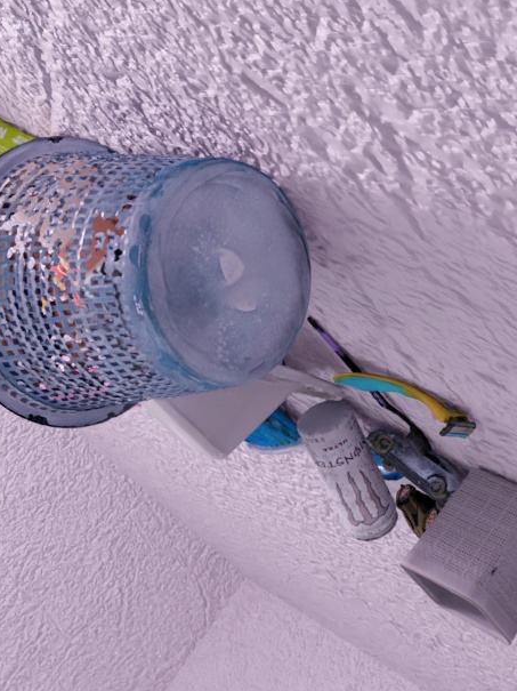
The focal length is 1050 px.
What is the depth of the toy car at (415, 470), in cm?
99.7
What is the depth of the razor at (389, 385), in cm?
87.5
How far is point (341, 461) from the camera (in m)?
1.03
